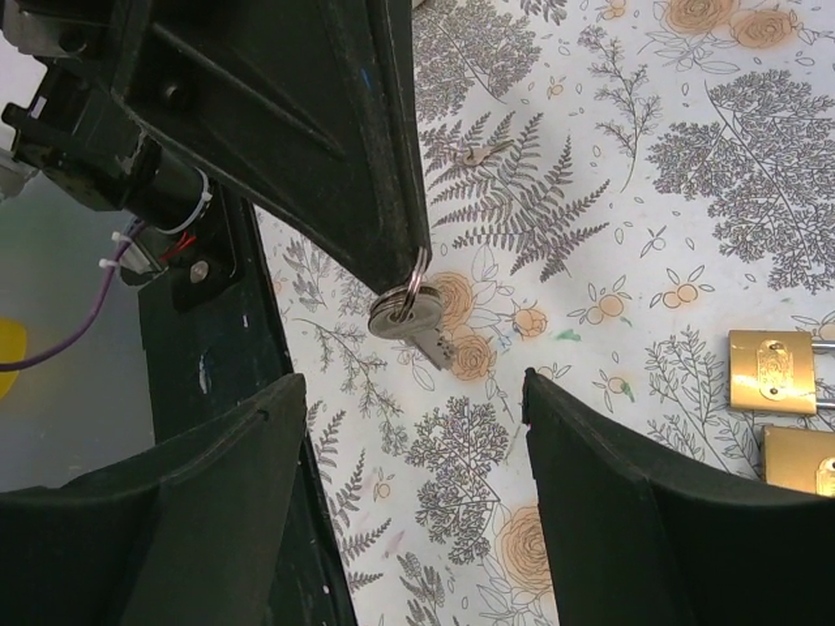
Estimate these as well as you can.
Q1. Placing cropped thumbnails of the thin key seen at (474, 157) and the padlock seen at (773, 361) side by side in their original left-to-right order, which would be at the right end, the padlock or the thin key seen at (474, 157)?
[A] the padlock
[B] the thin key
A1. [A]

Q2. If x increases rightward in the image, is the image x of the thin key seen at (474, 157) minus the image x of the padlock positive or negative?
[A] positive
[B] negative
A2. [B]

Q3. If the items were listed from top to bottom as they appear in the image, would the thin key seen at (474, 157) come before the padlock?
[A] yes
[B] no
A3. [A]

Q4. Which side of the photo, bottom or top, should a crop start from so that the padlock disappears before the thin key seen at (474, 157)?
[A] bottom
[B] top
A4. [A]

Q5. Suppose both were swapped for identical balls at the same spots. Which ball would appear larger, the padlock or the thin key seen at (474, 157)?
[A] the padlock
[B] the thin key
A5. [A]

